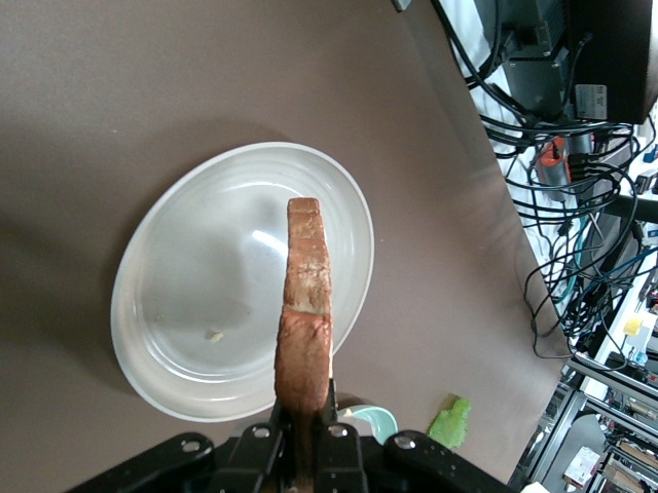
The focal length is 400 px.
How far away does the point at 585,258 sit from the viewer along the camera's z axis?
83.2 cm

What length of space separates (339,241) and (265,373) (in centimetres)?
12.0

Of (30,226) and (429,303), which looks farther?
(429,303)

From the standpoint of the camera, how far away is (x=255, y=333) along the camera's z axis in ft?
0.98

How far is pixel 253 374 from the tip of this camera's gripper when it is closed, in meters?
0.15

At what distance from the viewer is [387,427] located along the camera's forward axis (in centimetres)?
47.1

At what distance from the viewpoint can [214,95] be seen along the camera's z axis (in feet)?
0.76

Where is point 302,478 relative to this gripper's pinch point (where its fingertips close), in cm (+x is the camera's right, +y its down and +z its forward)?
(0.1, 1.0, -3.9)

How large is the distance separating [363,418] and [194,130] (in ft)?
1.09

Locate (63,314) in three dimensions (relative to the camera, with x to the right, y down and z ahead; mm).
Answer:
(-146, 35, 215)

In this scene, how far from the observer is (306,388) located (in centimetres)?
12.7

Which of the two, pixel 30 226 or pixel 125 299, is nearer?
pixel 30 226

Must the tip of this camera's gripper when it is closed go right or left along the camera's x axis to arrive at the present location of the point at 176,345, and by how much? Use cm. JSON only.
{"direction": "left", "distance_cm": 9.0}

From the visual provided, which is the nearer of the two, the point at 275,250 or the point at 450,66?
the point at 275,250

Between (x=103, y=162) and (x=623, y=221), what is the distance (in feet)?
3.49

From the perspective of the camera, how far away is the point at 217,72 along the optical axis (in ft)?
0.75

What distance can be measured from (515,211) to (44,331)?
22.35 inches

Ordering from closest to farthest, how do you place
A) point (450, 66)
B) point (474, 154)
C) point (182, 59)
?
point (182, 59)
point (450, 66)
point (474, 154)

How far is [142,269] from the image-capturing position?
0.23 meters

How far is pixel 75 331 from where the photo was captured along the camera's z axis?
222mm

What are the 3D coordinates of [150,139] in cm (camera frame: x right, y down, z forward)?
(-10.0, -6.1, 21.7)

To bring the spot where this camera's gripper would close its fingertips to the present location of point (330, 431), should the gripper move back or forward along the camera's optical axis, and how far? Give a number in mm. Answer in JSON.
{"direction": "back", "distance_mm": 48}

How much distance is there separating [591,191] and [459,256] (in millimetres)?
341

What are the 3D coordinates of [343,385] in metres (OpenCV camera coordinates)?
(0.012, 0.143, 0.422)

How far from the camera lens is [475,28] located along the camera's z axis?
38.0cm

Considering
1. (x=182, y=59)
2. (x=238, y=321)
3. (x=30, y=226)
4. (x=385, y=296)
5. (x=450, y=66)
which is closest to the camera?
(x=30, y=226)

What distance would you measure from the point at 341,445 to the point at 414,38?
324 mm
